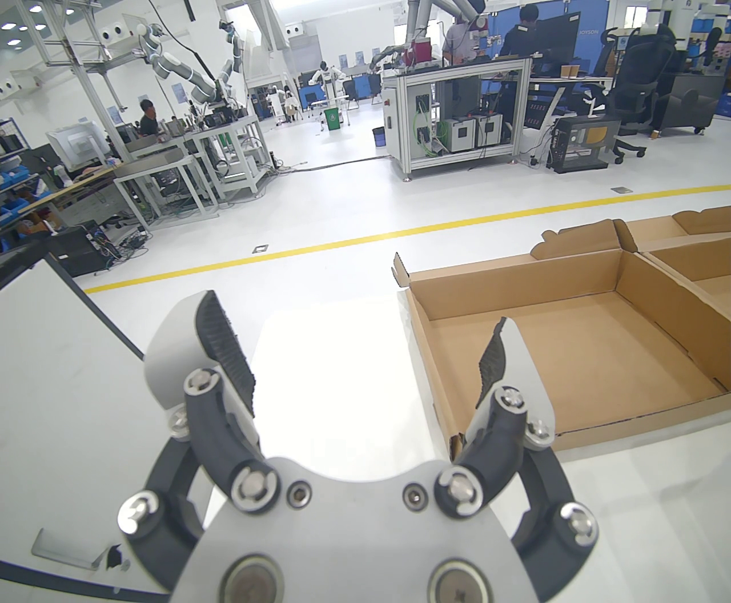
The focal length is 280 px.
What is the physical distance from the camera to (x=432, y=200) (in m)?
2.40

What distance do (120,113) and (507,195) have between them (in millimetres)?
4879

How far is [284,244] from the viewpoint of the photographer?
229.6cm

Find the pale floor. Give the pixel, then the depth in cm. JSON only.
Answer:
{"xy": [484, 188], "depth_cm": 241.8}

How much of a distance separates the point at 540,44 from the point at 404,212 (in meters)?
2.10

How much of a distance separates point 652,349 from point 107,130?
4.77 metres

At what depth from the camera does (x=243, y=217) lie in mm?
2943

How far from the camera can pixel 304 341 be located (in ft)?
1.40

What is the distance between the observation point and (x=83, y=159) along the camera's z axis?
9.315 ft

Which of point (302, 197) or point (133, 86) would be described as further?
point (133, 86)

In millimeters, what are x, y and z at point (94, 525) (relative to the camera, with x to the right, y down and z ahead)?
(-363, 305, 335)

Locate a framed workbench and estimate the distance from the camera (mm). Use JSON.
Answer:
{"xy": [397, 113], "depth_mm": 2638}

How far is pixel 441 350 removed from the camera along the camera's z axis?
1.205 ft

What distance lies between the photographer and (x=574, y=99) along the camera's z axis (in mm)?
2700

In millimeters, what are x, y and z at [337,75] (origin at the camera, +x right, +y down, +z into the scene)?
(-399, -4861, 5546)

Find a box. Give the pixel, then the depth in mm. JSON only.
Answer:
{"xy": [572, 366], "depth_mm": 313}

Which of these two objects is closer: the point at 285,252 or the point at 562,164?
the point at 285,252

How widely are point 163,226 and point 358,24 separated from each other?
5006 millimetres

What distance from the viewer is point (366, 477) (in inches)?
10.58
